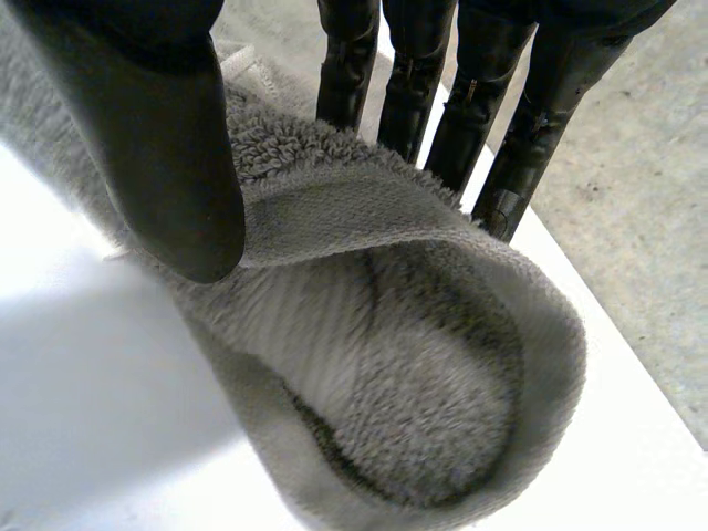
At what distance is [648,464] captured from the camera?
1.243ft

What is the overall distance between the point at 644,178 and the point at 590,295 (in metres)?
0.156

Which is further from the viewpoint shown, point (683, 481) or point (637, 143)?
point (637, 143)

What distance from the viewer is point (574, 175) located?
0.570 metres

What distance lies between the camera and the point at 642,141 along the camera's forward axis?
523 millimetres

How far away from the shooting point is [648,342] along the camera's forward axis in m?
0.538

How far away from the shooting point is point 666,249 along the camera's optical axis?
51.8 cm

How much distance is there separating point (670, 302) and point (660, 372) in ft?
0.289

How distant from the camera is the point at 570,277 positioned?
0.543 meters

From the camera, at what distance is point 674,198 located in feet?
1.672

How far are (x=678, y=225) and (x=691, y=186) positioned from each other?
4.6 centimetres

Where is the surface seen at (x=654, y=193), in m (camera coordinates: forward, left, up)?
(0.520, -0.366, 0.083)

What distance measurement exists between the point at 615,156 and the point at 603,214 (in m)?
0.072

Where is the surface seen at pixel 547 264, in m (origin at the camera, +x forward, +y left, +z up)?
(0.512, -0.232, -0.004)

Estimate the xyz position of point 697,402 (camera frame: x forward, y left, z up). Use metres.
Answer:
(0.513, -0.413, -0.167)

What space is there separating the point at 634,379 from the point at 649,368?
7.8cm

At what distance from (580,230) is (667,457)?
278 mm

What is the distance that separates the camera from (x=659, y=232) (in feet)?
1.708

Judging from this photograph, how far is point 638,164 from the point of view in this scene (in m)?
0.526
